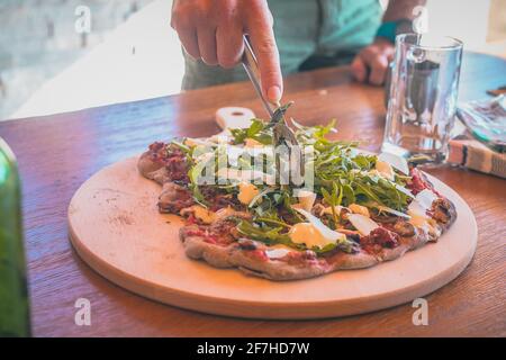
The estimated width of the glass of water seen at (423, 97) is 7 centimeters.
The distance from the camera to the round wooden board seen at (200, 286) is 83 centimeters.
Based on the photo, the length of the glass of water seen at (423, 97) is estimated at 12 centimeters.
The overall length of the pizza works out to 26 centimeters.
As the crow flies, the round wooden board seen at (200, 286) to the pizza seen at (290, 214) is 13 centimeters.
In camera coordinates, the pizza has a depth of 93 centimeters.
